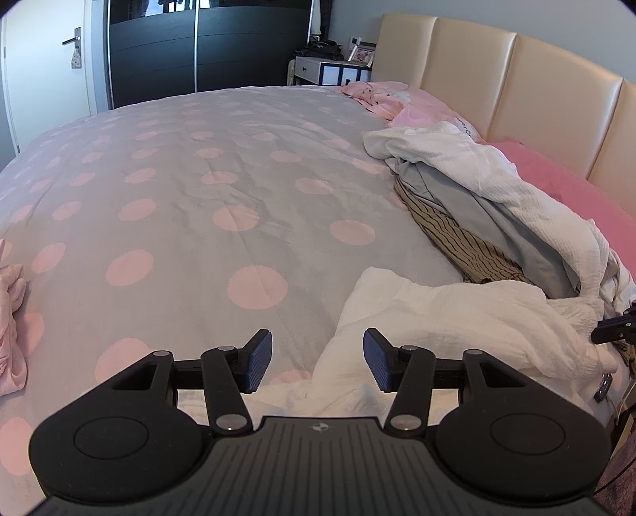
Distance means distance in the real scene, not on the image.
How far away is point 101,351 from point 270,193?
37.7cm

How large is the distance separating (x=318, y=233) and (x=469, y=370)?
0.37 meters

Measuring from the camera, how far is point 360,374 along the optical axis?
0.743ft

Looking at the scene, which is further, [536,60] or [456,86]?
[456,86]

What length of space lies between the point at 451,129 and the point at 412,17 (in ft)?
3.68

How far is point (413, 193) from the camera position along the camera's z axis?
54.5cm

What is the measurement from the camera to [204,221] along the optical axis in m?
0.43

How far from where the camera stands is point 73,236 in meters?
0.37

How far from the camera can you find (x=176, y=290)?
326 mm

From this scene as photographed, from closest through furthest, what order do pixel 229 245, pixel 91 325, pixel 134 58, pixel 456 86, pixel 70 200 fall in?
pixel 91 325, pixel 229 245, pixel 70 200, pixel 456 86, pixel 134 58

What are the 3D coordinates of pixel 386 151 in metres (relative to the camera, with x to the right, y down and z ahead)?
(0.152, -0.264, 0.640)

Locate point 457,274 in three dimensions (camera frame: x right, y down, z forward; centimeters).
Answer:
(20.1, 1.3, 40.8)

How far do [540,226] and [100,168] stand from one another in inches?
36.26

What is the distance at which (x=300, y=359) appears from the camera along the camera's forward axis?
0.939 ft

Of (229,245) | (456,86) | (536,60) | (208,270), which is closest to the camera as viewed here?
(208,270)

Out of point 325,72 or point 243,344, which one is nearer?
point 243,344

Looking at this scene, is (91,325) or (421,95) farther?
(421,95)

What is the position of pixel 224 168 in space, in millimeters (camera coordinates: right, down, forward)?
(-200, -202, 573)

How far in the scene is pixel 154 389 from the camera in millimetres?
70

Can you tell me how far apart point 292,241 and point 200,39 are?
2.17 meters

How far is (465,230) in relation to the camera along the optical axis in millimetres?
463

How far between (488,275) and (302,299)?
10.61 inches

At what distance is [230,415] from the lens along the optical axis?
6.3cm
